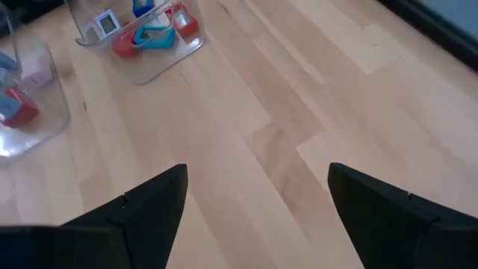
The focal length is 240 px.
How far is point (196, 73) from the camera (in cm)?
38.0
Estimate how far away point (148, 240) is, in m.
0.071
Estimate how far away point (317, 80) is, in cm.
33.7
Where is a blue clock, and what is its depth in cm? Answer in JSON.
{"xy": [153, 37], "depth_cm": 40.8}
